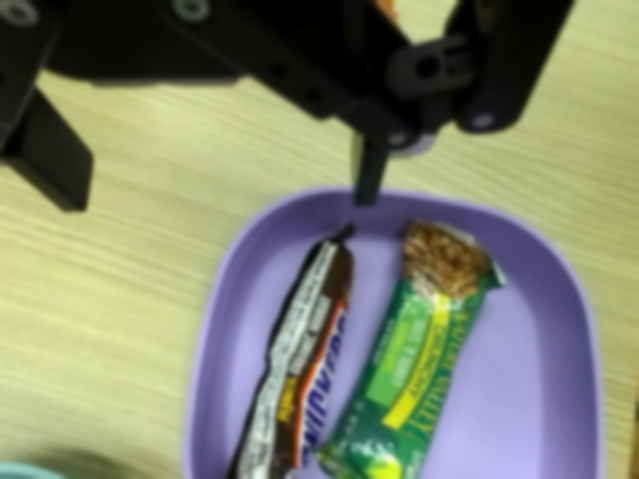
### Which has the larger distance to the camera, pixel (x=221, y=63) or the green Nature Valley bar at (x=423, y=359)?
green Nature Valley bar at (x=423, y=359)

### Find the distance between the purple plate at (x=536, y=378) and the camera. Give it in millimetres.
249

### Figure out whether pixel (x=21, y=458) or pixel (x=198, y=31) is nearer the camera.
pixel (x=198, y=31)

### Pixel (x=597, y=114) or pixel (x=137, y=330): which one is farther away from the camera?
pixel (x=597, y=114)

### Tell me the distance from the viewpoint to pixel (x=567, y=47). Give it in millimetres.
321

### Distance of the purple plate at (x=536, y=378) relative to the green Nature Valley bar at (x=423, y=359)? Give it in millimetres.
69

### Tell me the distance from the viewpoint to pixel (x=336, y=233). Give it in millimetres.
257

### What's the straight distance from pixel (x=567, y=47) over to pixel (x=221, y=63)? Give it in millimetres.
308

